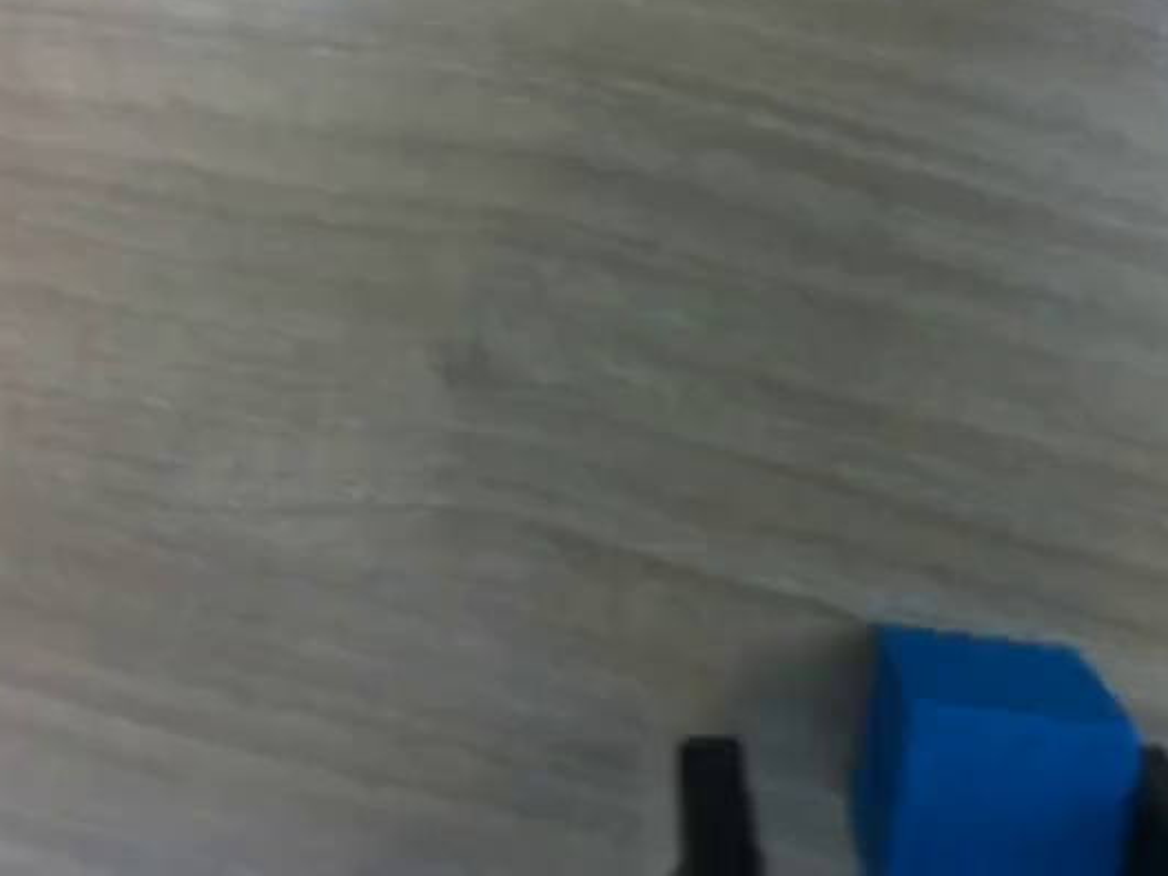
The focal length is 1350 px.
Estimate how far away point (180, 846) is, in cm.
17.6
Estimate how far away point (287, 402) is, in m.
0.17
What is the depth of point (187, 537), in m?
0.17
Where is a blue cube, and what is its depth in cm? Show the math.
Position in the image: (1000, 759)
Edges: (862, 748), (1135, 780)
Apparent span = sqrt((1135 - 862)^2 + (780 - 748)^2) = 275 px
Actual span ≈ 3.2 cm
Distance = focal length * actual span / apparent span = 1350 * 3.2 / 275 = 15.7 cm
